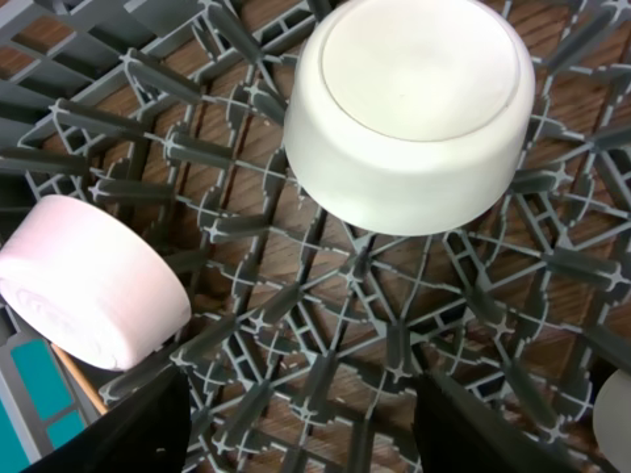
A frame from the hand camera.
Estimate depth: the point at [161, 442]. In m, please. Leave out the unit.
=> 0.078
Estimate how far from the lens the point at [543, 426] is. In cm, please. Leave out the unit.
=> 19.6
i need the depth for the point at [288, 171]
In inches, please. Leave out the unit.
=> 11.7
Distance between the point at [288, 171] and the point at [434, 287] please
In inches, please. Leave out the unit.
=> 4.9
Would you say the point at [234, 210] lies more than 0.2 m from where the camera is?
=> Yes
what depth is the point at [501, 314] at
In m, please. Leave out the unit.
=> 0.202
